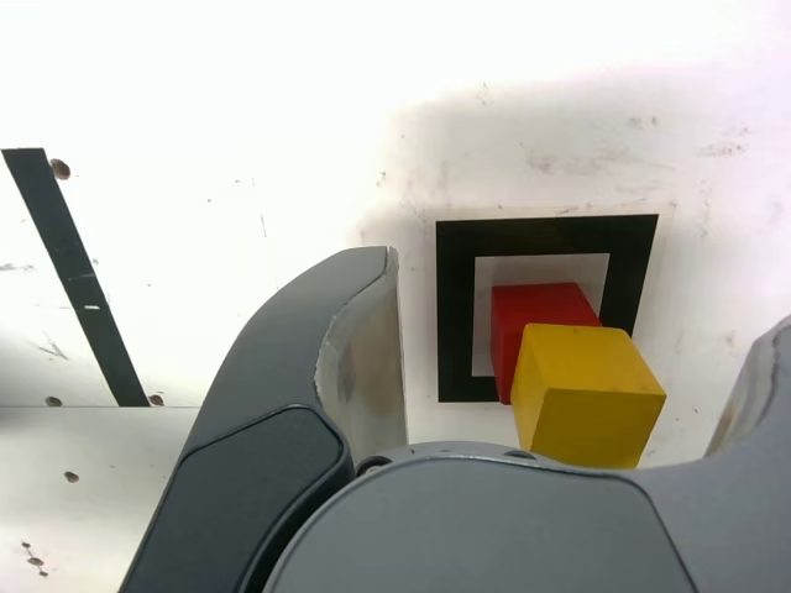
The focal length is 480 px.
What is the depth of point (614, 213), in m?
0.21
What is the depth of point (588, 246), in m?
0.22
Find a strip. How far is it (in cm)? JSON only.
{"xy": [74, 285], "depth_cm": 24.5}
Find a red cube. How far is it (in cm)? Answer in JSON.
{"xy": [538, 309], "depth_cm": 21.1}
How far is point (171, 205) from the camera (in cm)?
22.0
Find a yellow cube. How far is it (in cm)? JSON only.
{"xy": [587, 389], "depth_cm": 16.2}
